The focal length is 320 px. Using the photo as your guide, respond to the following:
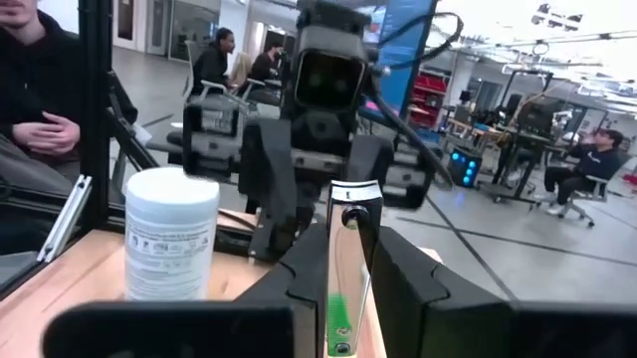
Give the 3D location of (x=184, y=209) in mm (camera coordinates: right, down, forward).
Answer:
(-153, 33, 367)

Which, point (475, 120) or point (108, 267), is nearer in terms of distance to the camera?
point (108, 267)

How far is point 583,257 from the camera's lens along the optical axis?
344.6 centimetres

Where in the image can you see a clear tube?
(344,264)

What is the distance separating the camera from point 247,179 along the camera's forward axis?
217mm

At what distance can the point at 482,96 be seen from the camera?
505.1cm

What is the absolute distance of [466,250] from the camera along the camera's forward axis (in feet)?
9.78

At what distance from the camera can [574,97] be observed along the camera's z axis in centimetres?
465.2

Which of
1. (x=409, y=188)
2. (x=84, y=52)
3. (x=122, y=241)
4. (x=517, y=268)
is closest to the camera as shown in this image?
(x=409, y=188)

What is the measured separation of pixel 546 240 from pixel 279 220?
14.563ft

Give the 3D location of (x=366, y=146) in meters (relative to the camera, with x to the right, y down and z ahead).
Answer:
(0.032, -0.022, 0.214)

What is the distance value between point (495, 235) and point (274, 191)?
385.9 centimetres

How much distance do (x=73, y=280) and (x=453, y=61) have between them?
5593 millimetres

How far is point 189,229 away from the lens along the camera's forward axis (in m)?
0.38

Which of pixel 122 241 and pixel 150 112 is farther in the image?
pixel 150 112

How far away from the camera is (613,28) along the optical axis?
432.7cm

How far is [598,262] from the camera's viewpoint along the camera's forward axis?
3388mm

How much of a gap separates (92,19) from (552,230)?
4.93 m
